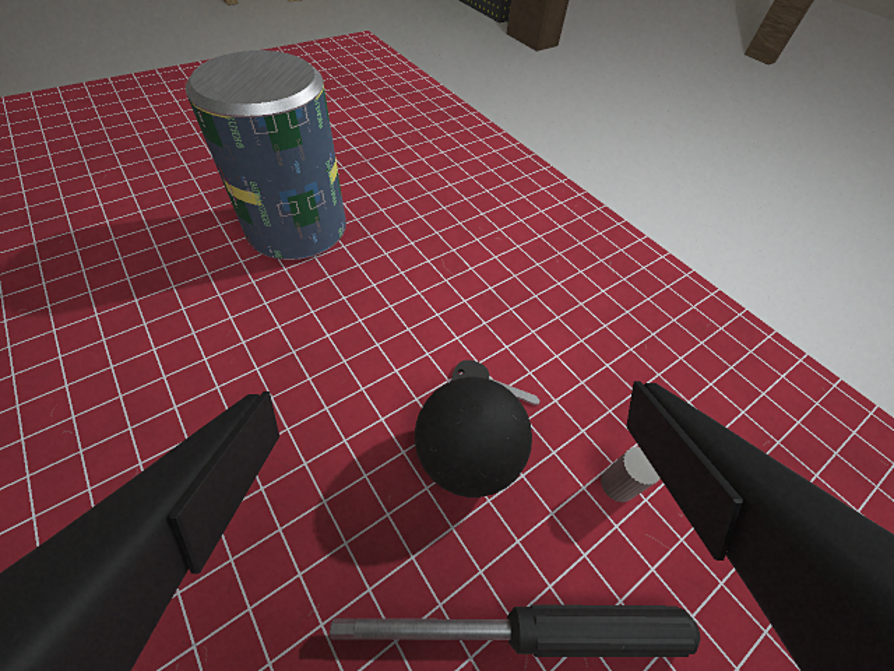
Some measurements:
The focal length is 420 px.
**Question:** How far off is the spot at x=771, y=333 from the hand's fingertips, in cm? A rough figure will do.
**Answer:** 29 cm

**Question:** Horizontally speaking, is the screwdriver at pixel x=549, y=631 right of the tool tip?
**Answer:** yep

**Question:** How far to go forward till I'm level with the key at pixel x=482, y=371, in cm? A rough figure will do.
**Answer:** 14 cm

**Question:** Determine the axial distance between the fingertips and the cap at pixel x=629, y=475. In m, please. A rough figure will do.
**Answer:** 0.07 m

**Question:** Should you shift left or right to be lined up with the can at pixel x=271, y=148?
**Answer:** left

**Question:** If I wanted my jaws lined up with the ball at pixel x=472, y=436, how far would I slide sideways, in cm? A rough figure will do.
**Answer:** 1 cm right

